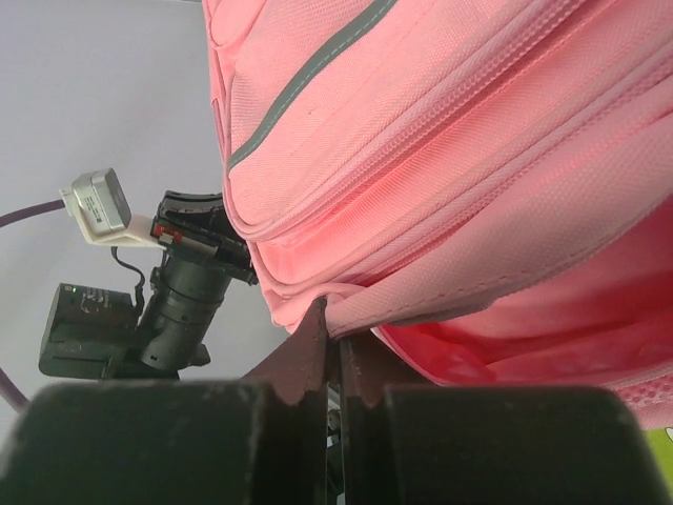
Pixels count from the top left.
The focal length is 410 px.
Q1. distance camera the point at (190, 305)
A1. Somewhere near 0.339 meters.

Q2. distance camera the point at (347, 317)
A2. Somewhere near 0.106 meters.

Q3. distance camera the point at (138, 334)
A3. Somewhere near 0.336 meters.

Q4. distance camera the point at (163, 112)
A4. Somewhere near 0.701 meters.

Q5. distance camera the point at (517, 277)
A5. Somewhere near 0.090 meters.

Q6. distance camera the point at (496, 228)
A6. Somewhere near 0.091 meters.

